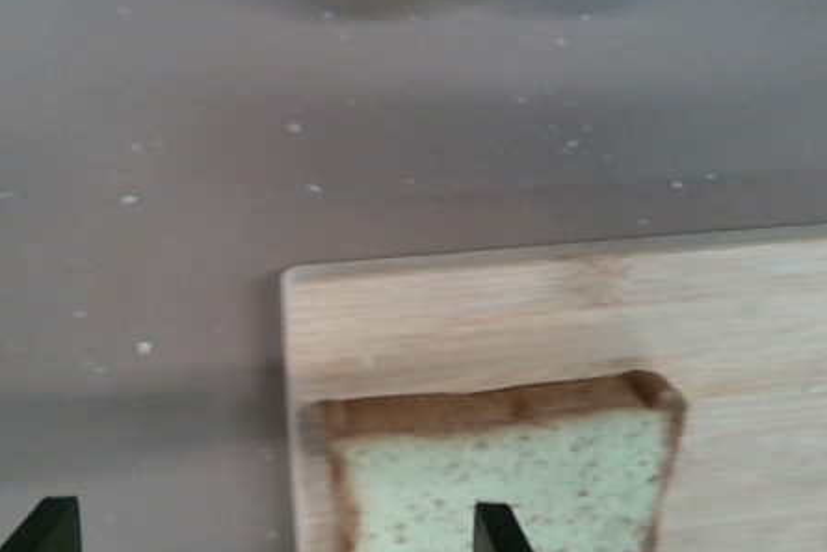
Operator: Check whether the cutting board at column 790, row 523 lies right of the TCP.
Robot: Yes.
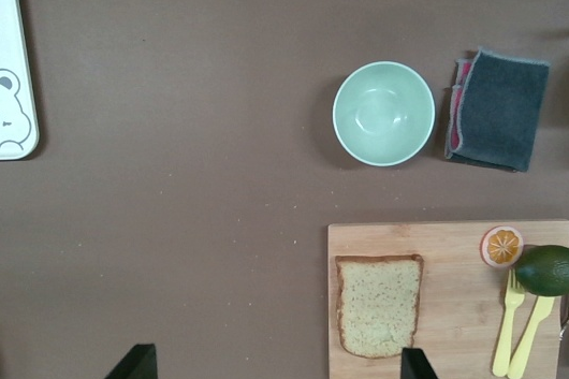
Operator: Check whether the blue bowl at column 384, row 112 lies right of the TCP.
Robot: Yes.
